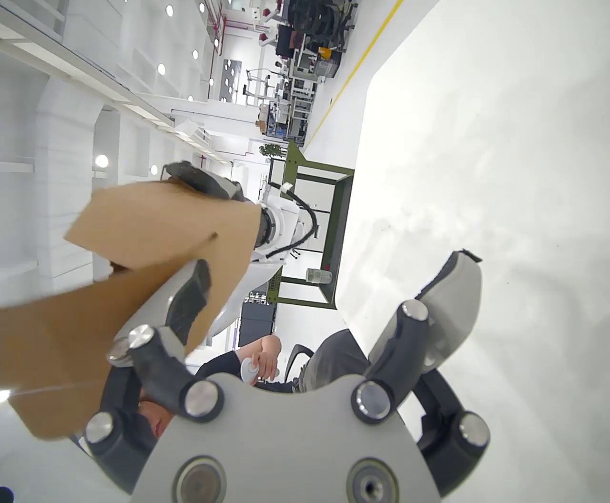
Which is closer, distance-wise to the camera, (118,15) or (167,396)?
(167,396)

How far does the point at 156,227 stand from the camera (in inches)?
4.82

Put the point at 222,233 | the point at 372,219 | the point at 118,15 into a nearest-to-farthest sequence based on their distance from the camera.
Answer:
1. the point at 222,233
2. the point at 372,219
3. the point at 118,15

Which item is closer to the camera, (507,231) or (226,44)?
(507,231)

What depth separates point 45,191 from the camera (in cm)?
314.3

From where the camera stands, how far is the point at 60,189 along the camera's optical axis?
334.7 cm

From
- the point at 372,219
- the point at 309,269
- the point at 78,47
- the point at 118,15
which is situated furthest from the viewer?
the point at 118,15

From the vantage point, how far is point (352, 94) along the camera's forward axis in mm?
2826

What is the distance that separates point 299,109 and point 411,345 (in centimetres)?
616.8

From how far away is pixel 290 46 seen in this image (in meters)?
3.705

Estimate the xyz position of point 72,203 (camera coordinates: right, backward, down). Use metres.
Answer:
(-3.571, -3.558, -0.630)

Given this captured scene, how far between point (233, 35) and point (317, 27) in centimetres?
418.2

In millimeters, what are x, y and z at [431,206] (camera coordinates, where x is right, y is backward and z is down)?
(182, -292, -46)

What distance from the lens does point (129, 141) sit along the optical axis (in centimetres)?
438.1

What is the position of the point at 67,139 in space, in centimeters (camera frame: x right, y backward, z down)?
(-347.1, -331.1, -158.6)

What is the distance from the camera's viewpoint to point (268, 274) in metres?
0.436

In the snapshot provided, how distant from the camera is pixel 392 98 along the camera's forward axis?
0.418 metres

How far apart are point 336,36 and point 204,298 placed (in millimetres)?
4613

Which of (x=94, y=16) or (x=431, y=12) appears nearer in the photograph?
(x=431, y=12)

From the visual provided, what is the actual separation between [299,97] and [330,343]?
580.4cm

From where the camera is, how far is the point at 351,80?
2.920m

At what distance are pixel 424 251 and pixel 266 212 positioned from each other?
222 mm

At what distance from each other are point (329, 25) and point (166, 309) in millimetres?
4614
